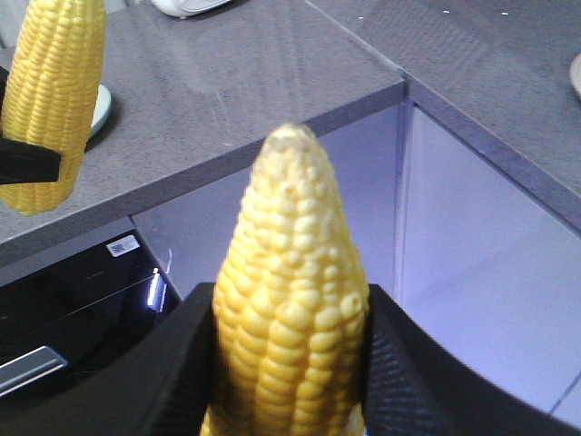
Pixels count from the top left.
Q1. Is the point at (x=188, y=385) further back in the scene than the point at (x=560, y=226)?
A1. No.

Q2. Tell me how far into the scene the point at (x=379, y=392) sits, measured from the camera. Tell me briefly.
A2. Roughly 3.7 in.

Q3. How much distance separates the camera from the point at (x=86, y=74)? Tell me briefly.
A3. Close to 9.8 in.

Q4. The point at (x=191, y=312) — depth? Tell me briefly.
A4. 3.8 in or so.

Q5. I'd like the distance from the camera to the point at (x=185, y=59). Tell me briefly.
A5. Around 31.8 in.

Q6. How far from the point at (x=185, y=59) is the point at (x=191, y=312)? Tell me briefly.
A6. Close to 30.9 in.

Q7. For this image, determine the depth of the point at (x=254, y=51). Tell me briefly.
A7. 31.1 in from the camera.

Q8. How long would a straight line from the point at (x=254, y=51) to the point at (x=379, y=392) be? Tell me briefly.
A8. ~30.2 in

